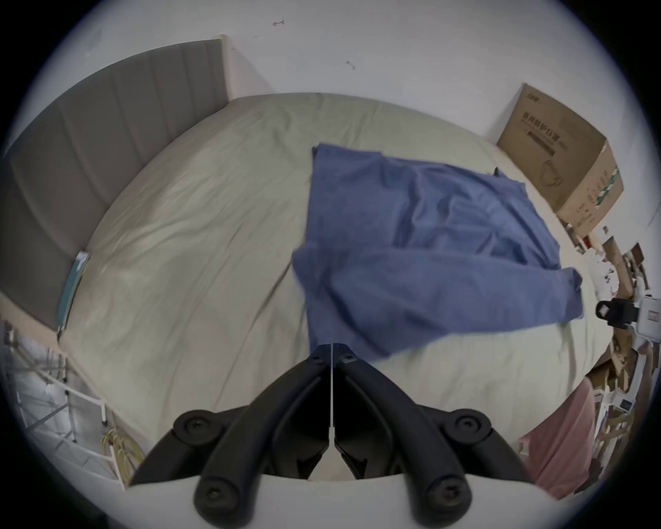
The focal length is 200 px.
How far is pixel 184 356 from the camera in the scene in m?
0.142

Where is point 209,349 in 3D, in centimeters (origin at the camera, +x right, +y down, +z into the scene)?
(-11.5, 7.9, 15.1)

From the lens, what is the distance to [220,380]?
137 millimetres

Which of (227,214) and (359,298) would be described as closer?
(359,298)

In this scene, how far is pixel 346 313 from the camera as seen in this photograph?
0.179 m

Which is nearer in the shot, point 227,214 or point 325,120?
point 227,214

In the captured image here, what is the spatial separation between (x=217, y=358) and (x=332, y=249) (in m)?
0.163

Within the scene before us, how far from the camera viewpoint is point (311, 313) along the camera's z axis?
178mm

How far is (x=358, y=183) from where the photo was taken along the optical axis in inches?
11.22

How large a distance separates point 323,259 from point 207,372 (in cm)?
16.5

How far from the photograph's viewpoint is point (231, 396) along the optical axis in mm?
131

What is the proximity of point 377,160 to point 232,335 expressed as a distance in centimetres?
35.1

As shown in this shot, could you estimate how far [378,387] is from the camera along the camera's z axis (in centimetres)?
6.5

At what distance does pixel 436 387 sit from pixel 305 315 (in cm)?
14.9

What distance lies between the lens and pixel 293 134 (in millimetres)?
379

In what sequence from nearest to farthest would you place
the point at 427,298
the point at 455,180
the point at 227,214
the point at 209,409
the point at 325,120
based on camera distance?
1. the point at 209,409
2. the point at 427,298
3. the point at 227,214
4. the point at 455,180
5. the point at 325,120

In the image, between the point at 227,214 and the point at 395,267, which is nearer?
the point at 395,267

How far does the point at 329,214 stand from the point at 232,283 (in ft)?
0.471

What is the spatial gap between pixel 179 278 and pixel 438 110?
1.195m

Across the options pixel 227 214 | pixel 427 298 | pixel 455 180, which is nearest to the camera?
pixel 427 298

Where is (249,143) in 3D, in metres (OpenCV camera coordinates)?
(-0.178, -0.267, 0.350)

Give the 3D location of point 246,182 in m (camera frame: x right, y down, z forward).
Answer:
(-0.134, -0.132, 0.275)

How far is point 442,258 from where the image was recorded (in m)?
0.218
